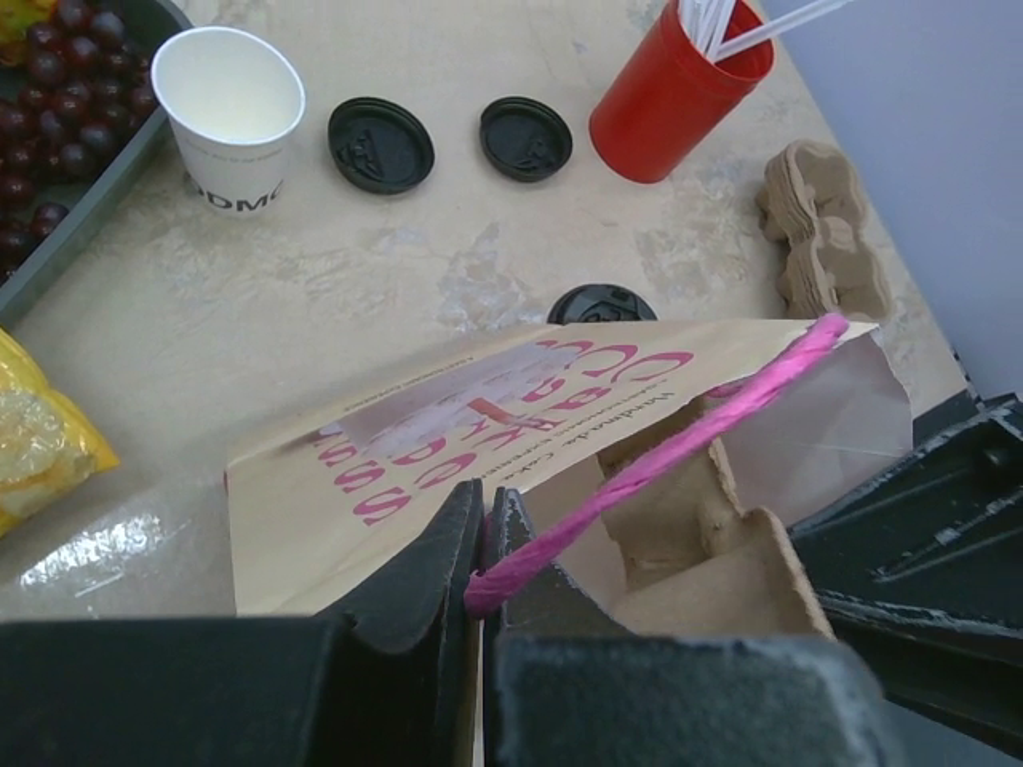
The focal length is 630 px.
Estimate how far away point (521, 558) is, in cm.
9.1
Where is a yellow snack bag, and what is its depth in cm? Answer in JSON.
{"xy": [51, 448], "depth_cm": 33.2}
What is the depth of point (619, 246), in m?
0.619
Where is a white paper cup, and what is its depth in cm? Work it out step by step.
Position in the image: (232, 95)
Endpoints: (176, 140), (302, 88)
Apparent size = sqrt((302 - 176)^2 + (140 - 88)^2) = 136 px
True size ≈ 8.6 cm
Distance = focal length * true size / apparent size = 630 * 8.6 / 136 = 39.8 cm
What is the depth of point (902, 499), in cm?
17.0
